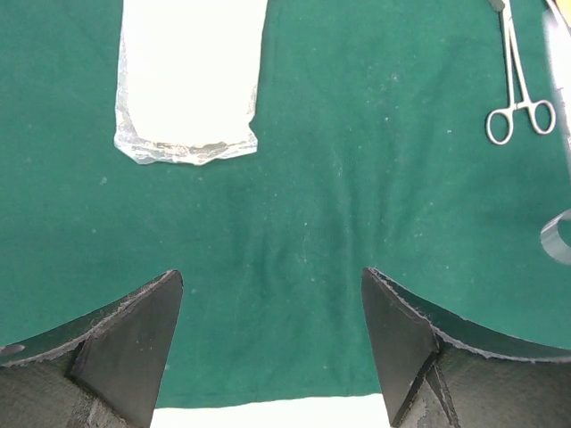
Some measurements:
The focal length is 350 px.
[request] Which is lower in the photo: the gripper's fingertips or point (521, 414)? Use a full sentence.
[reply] Point (521, 414) is lower in the photo.
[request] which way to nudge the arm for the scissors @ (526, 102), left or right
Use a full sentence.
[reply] To grasp the scissors @ (526, 102), the jaws have to slide right.
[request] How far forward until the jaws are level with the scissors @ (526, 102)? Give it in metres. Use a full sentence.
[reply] The forward offset of the scissors @ (526, 102) from the gripper's fingertips along the tool axis is 0.179 metres.
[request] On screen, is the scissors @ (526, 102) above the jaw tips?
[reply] Yes.
